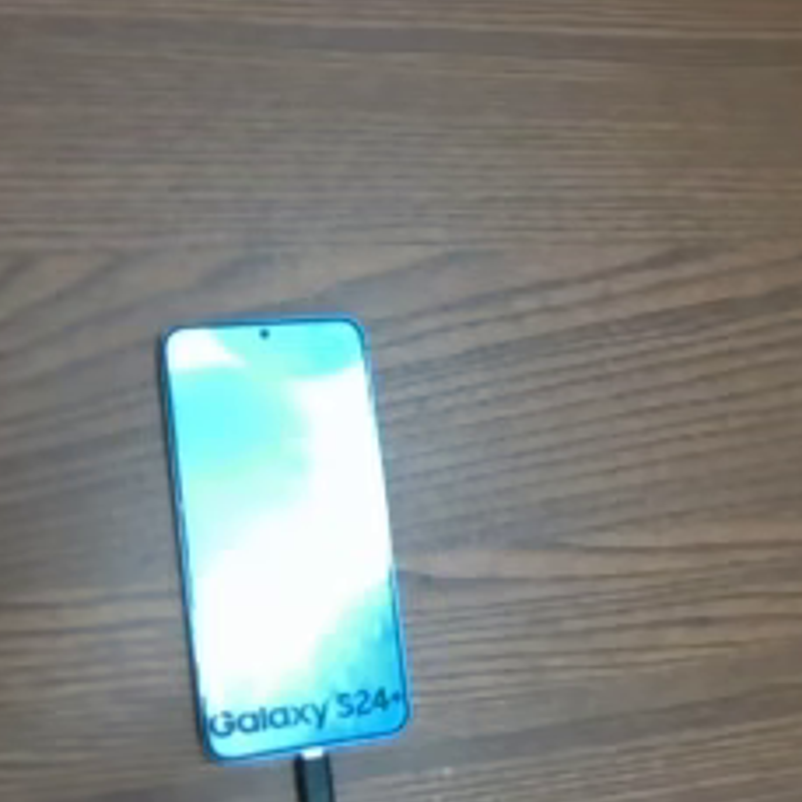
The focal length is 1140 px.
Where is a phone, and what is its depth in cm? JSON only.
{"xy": [267, 379], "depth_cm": 41.5}
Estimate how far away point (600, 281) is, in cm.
47.6
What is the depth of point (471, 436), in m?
0.450
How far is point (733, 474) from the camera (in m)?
0.488
